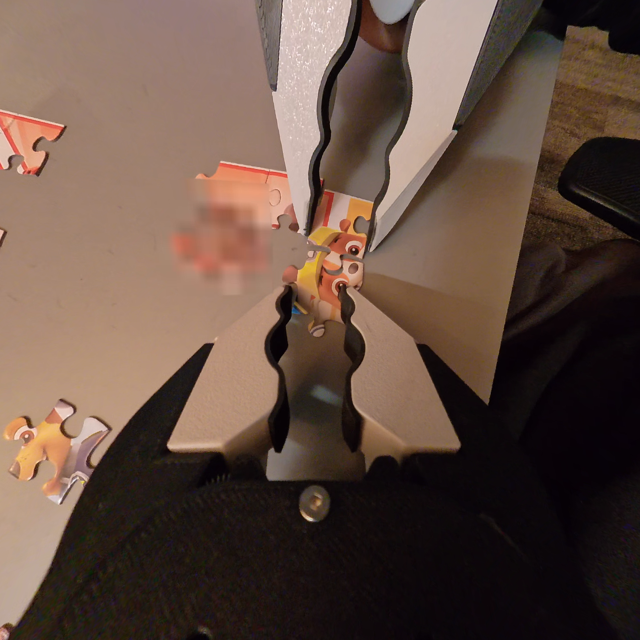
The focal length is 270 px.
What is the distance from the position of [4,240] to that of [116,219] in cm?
6.5

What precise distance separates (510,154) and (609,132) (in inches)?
57.04

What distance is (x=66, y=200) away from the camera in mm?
163

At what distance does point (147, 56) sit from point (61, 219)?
0.130 m

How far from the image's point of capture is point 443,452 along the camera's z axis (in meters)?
0.063

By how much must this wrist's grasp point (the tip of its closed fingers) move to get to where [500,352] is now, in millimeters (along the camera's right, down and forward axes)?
(148, 41, 66)

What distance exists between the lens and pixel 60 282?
153 millimetres

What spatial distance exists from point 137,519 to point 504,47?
0.167m

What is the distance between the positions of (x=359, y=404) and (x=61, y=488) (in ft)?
0.524

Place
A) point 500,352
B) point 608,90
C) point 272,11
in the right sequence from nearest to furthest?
point 272,11 < point 500,352 < point 608,90

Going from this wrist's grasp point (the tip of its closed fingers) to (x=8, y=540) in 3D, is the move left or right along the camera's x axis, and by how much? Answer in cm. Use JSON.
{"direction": "left", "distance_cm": 14.7}

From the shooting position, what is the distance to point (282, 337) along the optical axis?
0.348ft

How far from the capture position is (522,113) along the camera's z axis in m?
0.179

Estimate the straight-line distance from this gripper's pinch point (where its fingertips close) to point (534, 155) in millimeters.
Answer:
166

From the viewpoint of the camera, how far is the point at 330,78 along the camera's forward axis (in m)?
0.108

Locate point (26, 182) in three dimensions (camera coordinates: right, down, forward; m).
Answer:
(-0.181, -0.084, 0.165)

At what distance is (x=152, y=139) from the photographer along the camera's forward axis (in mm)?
173

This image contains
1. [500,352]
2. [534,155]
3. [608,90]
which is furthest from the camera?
[608,90]

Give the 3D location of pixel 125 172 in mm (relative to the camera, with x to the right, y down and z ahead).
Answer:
(-121, -92, 168)

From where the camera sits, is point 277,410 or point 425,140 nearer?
point 277,410

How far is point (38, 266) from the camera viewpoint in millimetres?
154

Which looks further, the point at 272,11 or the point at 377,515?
the point at 272,11

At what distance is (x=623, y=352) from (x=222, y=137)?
0.277 m

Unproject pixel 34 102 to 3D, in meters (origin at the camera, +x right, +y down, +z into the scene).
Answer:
(-0.188, -0.144, 0.177)

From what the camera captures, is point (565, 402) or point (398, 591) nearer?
point (398, 591)

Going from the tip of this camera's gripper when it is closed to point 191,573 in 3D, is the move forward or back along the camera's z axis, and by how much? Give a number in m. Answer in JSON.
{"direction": "back", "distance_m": 0.111}

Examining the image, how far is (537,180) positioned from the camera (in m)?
0.988
